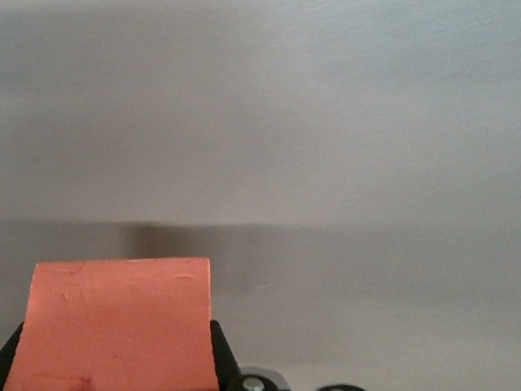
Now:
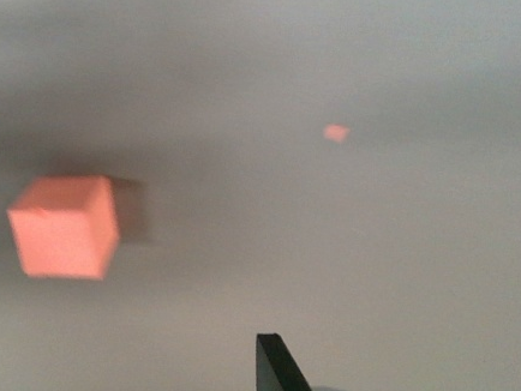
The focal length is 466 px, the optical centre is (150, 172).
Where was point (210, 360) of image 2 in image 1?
out of view
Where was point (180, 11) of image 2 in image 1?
out of view
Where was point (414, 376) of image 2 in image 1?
out of view
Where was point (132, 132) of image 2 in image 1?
out of view
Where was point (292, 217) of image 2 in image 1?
out of view
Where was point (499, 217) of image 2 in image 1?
out of view
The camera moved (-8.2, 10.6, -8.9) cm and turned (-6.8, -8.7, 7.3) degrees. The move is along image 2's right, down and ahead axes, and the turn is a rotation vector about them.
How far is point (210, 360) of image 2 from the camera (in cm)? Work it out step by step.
Match in image 1: out of view, so can't triangulate
Depth ≈ 46.1 cm
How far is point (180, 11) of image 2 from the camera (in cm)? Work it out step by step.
Match in image 1: out of view, so can't triangulate
Depth ≈ 31.9 cm
